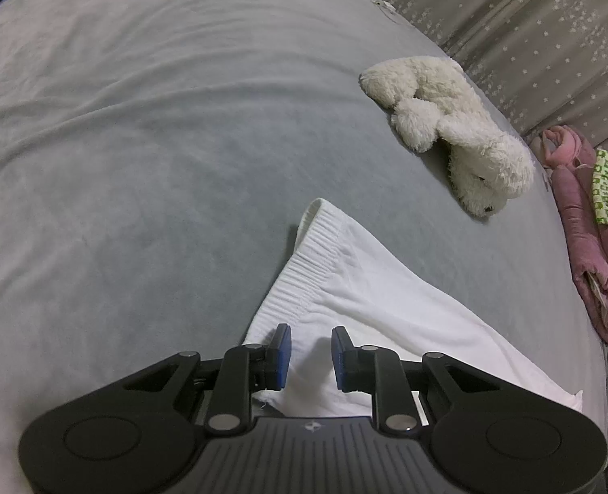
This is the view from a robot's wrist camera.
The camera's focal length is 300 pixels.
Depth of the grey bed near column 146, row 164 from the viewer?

around 17.1 centimeters

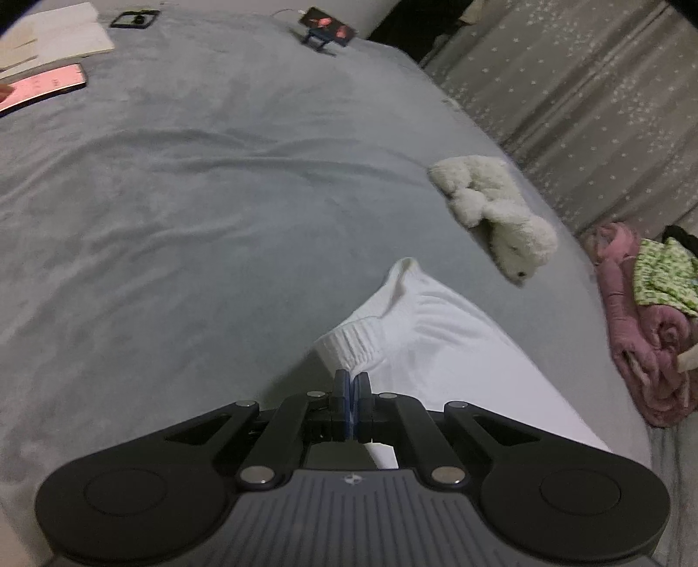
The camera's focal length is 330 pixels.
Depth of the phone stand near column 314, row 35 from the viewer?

around 68.7 centimeters

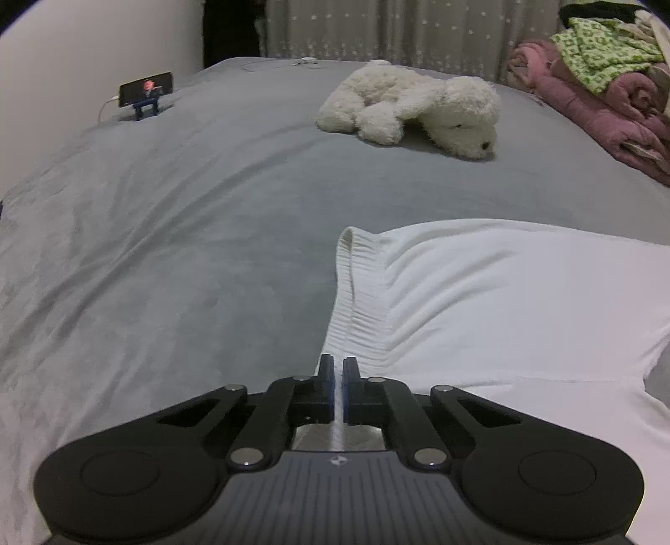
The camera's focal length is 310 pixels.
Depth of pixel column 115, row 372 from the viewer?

around 16.0 centimeters

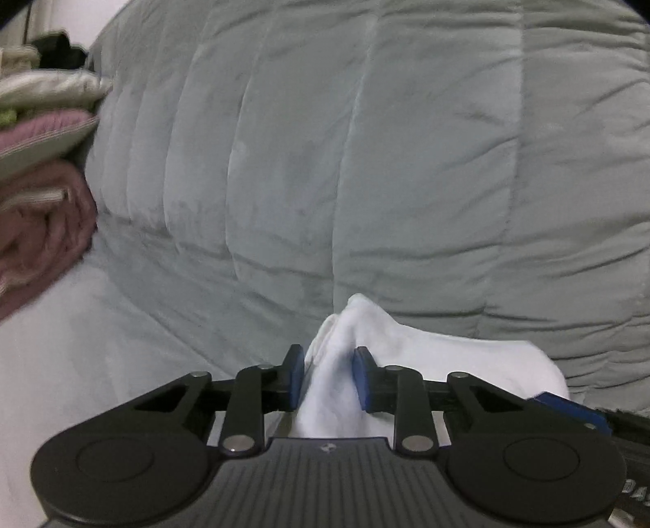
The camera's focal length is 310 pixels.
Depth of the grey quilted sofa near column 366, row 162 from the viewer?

around 24.9 centimeters

